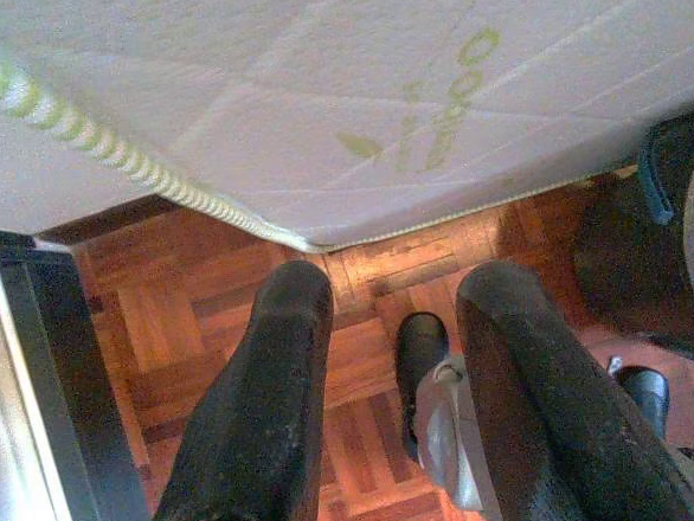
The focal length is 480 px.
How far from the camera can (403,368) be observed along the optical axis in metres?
0.579

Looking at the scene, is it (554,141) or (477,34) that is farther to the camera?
(554,141)

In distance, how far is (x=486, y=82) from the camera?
16.9cm

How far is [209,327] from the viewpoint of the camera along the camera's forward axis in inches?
25.64

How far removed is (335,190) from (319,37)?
14.9cm

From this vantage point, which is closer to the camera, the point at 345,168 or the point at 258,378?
the point at 258,378

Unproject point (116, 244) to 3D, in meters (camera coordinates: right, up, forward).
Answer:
(-0.317, 0.022, 0.657)

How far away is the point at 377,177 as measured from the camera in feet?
0.852

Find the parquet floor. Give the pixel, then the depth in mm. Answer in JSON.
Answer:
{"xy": [155, 323], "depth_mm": 656}

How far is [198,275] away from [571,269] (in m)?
0.498

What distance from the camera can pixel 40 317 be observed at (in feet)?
1.809

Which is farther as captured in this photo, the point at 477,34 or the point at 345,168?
the point at 345,168

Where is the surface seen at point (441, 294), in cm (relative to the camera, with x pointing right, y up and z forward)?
(12.5, -4.5, 62.3)

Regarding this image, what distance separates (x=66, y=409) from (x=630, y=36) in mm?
618

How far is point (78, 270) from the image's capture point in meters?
0.658

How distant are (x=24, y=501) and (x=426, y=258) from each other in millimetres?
536

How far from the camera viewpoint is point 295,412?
0.061 metres

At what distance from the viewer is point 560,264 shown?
1.991 feet
